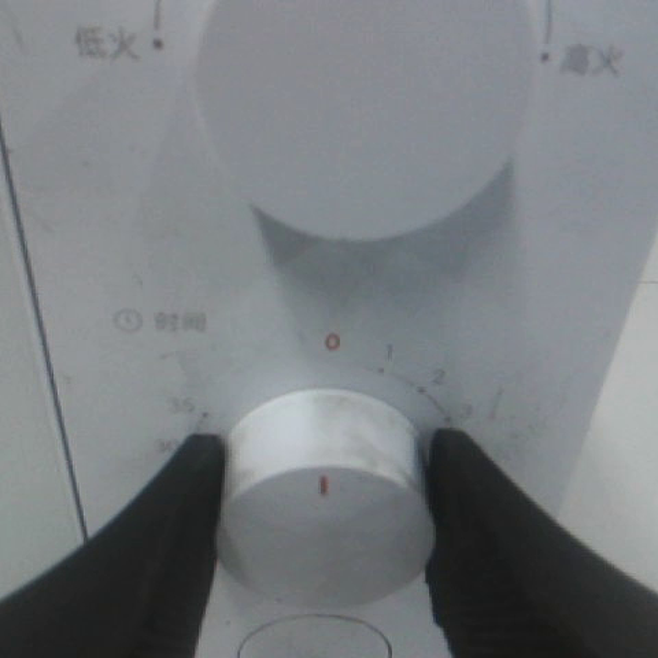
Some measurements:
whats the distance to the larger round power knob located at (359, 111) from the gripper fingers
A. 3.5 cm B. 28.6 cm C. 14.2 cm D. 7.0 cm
D. 7.0 cm
